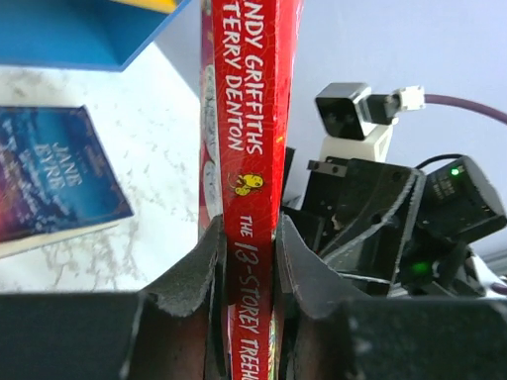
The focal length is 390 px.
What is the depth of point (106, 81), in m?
0.54
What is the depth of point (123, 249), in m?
0.45
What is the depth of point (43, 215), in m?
0.36
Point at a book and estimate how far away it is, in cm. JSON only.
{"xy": [27, 181], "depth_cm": 36.6}
